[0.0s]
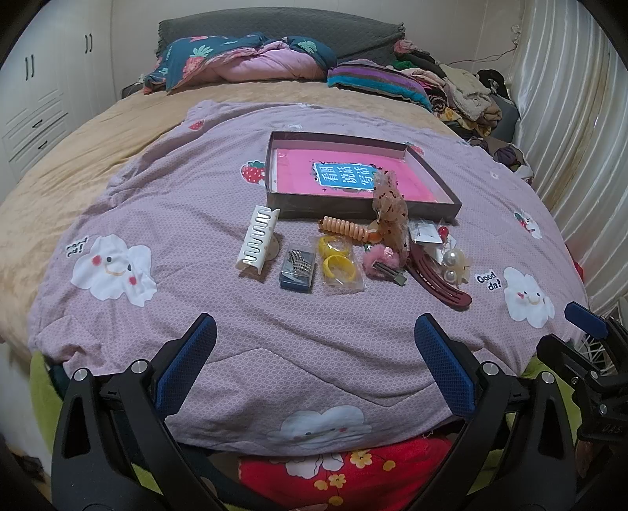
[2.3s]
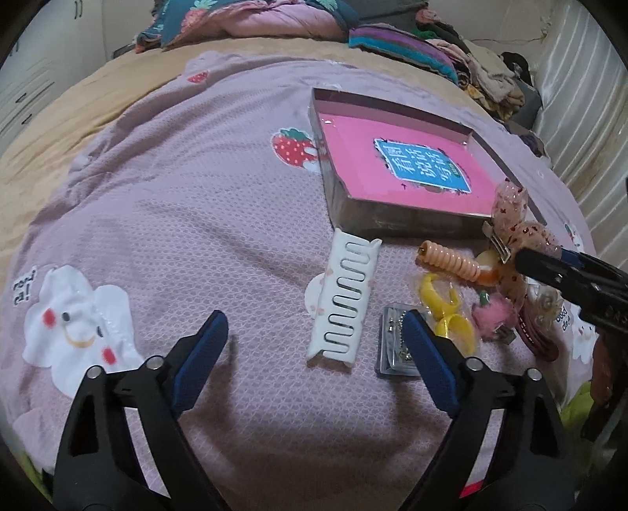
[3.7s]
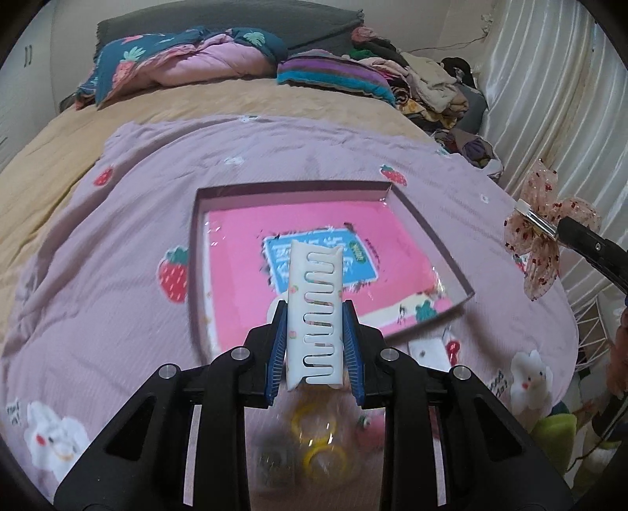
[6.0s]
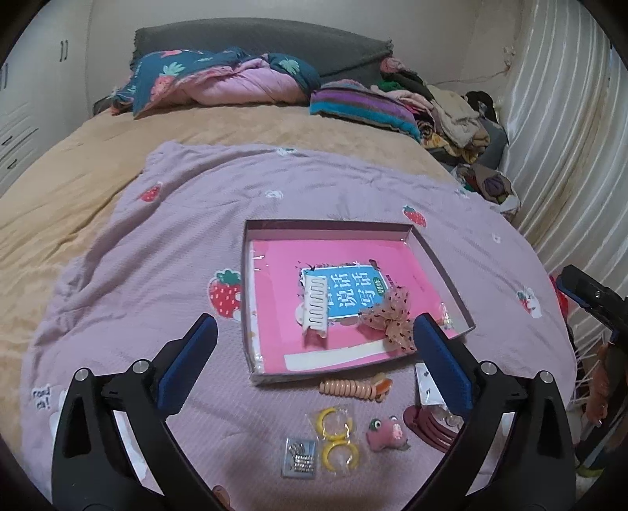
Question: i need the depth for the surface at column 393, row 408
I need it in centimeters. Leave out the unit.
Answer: 22.2

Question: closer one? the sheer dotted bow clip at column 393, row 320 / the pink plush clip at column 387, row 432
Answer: pink plush clip

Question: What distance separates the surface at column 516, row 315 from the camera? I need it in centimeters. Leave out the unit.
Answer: 35.4

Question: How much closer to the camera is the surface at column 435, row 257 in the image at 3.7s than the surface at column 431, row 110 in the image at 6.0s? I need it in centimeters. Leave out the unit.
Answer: 108.6

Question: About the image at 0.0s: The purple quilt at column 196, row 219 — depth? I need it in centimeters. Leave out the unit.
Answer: 28.6

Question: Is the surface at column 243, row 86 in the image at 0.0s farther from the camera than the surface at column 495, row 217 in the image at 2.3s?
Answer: Yes.

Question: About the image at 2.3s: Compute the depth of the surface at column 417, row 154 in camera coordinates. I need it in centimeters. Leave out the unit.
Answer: 27.8

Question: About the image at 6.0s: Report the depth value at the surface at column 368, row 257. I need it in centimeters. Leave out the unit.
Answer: 39.5

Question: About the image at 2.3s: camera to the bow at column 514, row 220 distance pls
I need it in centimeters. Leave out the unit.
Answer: 13.8

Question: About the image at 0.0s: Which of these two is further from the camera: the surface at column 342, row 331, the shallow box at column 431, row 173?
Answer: shallow box at column 431, row 173

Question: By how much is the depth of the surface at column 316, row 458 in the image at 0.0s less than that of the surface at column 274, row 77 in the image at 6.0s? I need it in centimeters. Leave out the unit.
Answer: 75.3

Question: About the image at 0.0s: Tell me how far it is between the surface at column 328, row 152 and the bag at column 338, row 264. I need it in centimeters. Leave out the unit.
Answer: 29.5

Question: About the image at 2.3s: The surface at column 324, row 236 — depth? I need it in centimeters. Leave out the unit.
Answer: 18.1

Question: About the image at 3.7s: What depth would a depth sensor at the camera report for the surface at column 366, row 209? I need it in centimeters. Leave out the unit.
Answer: 37.5

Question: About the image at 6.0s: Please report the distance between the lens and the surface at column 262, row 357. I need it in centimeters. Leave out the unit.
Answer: 24.5

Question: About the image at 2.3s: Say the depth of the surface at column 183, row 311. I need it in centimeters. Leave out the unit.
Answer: 13.2

